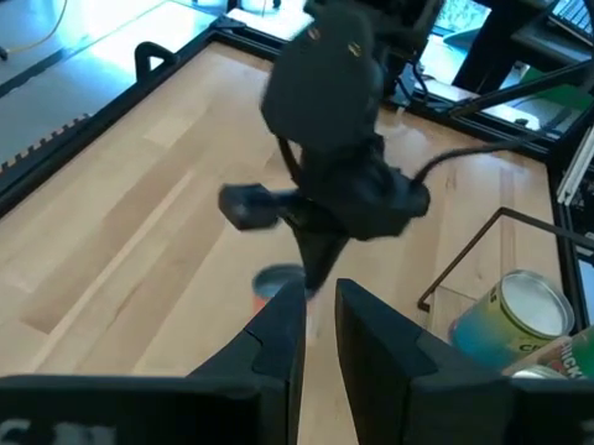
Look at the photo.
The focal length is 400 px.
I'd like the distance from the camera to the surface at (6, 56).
2032 mm
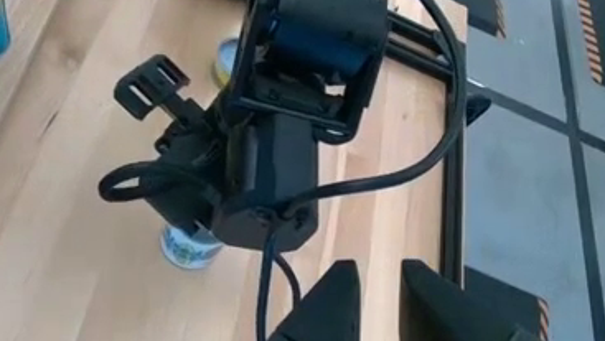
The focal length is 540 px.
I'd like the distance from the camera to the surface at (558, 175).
2168 mm
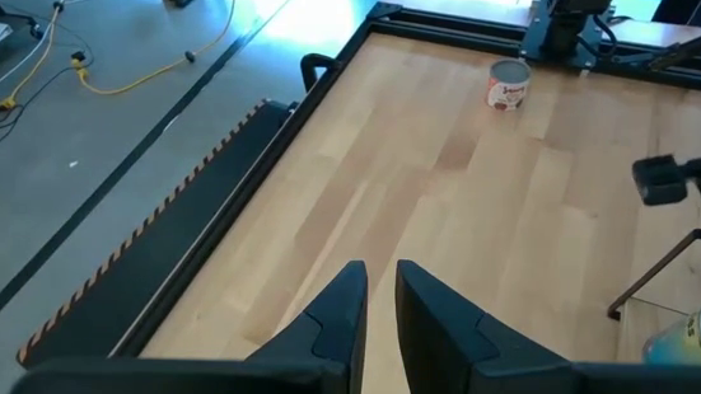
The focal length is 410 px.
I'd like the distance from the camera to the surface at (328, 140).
708 mm
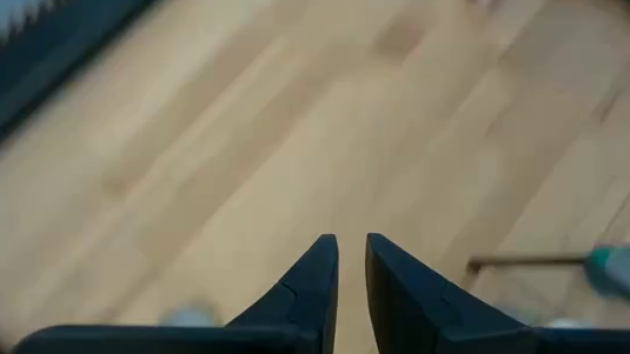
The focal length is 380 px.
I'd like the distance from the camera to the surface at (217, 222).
443 mm
